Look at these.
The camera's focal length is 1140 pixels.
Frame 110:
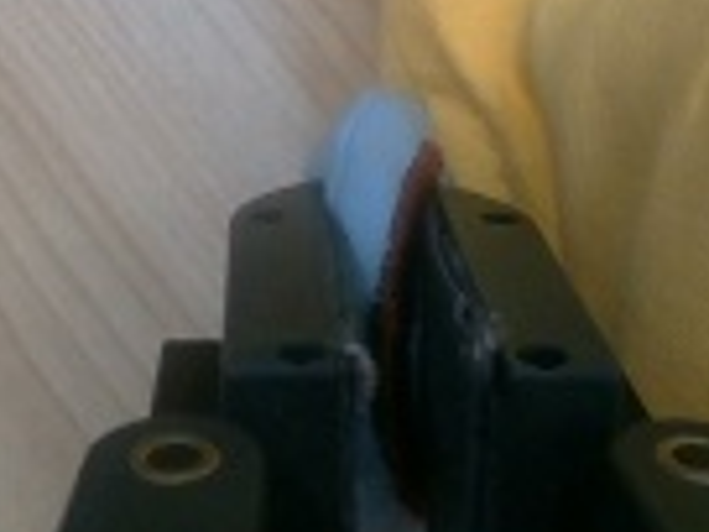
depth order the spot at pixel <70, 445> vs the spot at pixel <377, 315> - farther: The spot at pixel <70, 445>
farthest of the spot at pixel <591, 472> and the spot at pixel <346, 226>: The spot at pixel <346, 226>
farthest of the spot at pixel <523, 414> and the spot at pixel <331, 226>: The spot at pixel <331, 226>
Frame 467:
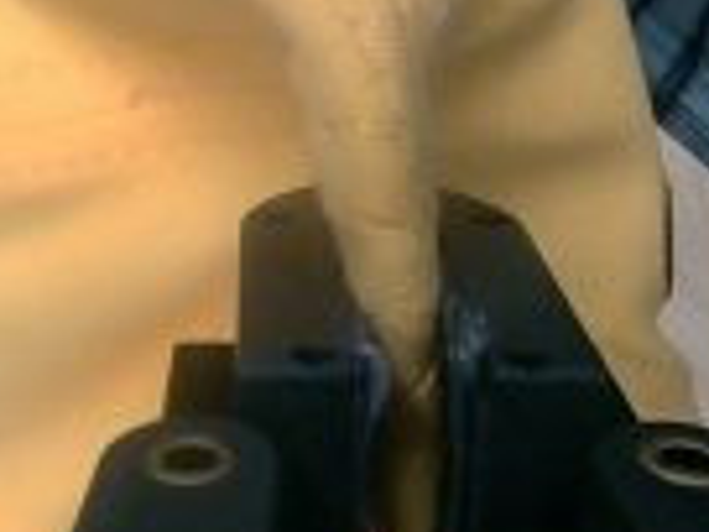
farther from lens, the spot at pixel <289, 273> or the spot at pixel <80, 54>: The spot at pixel <80, 54>
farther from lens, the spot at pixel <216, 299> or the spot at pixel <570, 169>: The spot at pixel <570, 169>
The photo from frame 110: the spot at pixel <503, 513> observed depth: 8 cm
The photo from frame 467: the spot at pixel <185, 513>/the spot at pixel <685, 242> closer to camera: The spot at pixel <185, 513>
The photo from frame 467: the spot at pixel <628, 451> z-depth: 7 cm
